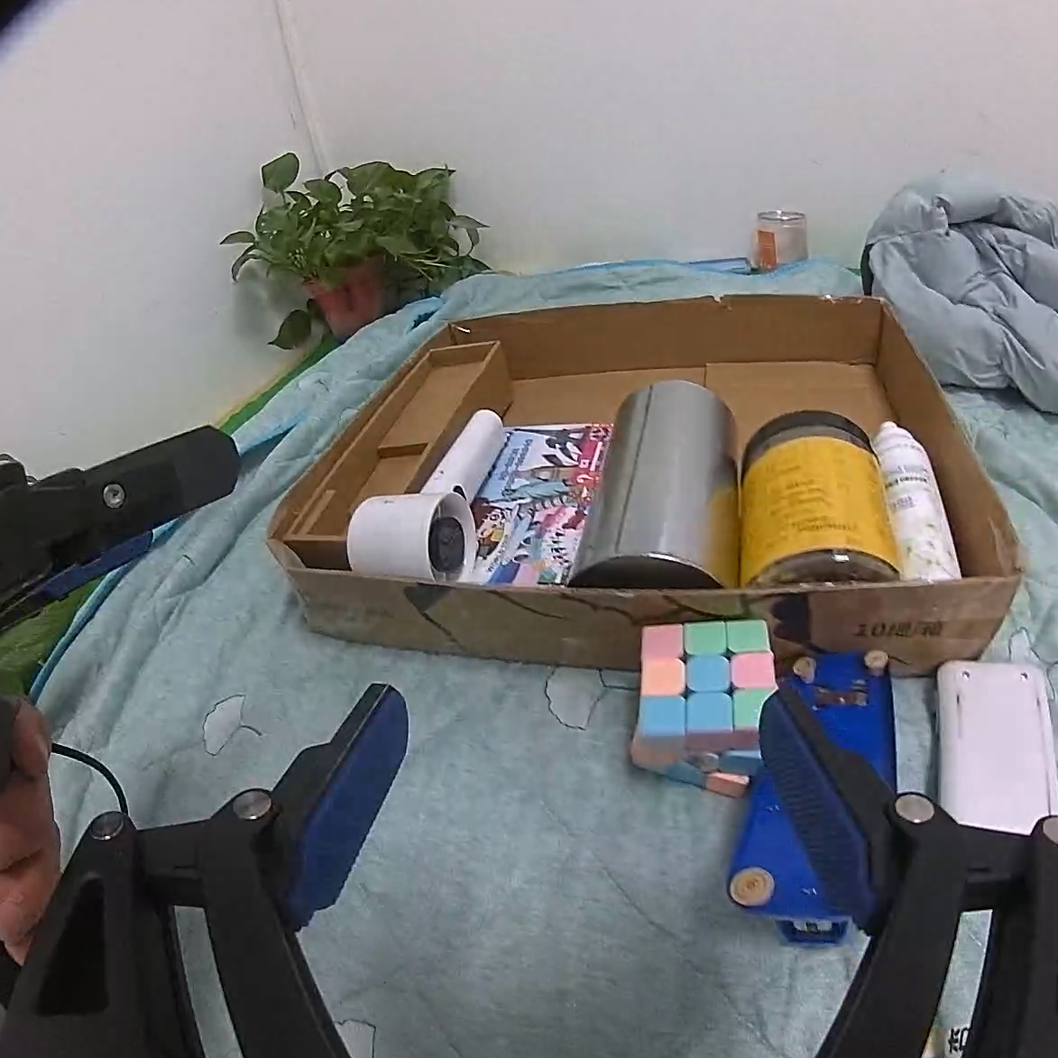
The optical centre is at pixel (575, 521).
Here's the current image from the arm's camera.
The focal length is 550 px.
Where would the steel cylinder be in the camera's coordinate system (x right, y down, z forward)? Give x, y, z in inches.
(1.6, -1.1, 11.6)
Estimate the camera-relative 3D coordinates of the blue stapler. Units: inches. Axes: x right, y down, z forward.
(5.2, 3.7, 8.7)
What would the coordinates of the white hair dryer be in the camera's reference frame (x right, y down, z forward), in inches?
(-3.7, 0.1, 11.9)
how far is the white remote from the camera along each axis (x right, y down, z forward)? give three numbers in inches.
(8.3, 4.2, 8.2)
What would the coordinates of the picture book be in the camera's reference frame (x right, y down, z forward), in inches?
(-1.1, -0.9, 15.4)
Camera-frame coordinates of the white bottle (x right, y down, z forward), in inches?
(8.1, -0.8, 11.5)
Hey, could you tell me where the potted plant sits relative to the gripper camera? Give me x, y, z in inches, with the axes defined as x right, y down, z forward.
(-14.8, -19.1, 31.4)
